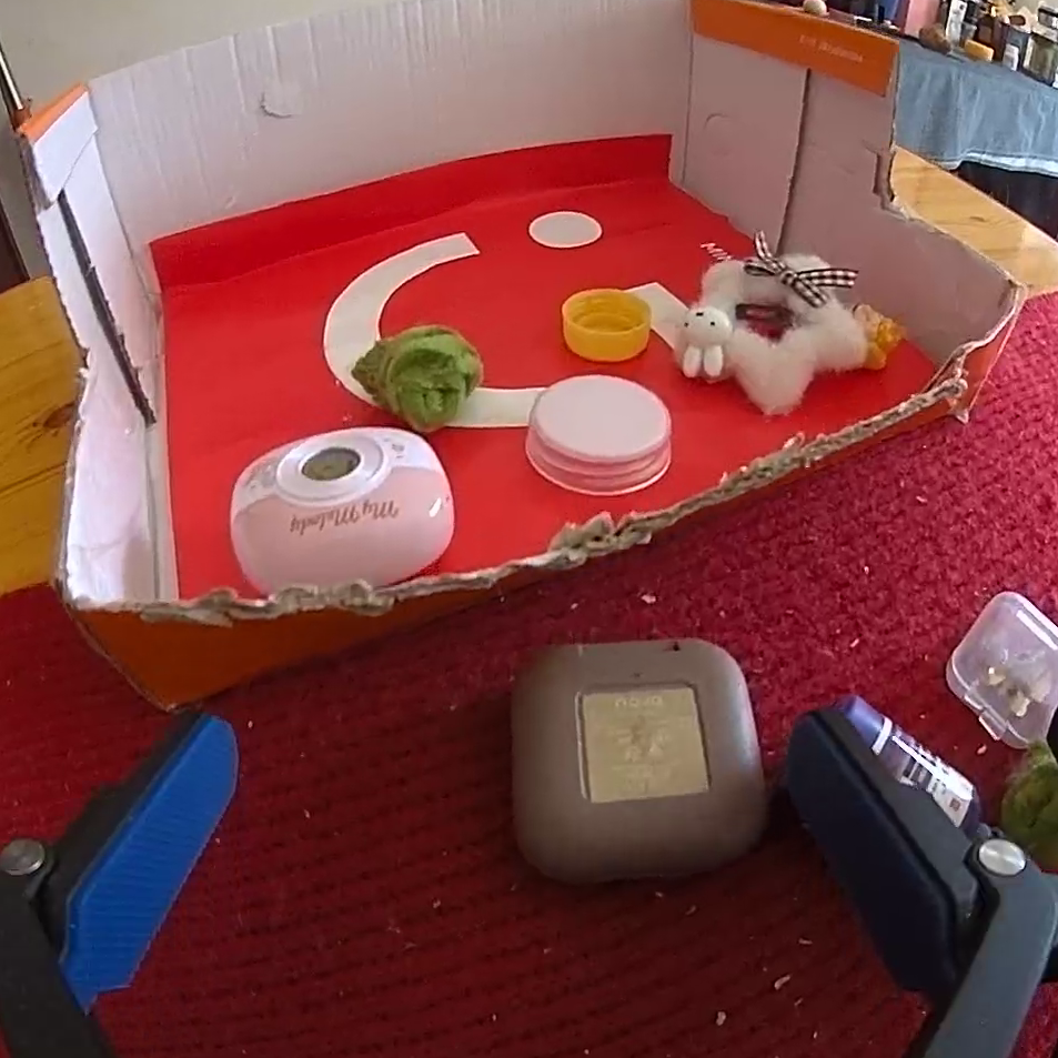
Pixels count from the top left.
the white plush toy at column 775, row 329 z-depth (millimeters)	197
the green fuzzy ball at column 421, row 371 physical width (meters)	0.03
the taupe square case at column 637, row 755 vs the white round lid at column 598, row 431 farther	white round lid
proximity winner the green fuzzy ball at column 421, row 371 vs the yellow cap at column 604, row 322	green fuzzy ball
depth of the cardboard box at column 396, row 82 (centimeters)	24
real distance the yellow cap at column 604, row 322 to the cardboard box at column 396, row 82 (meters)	0.14
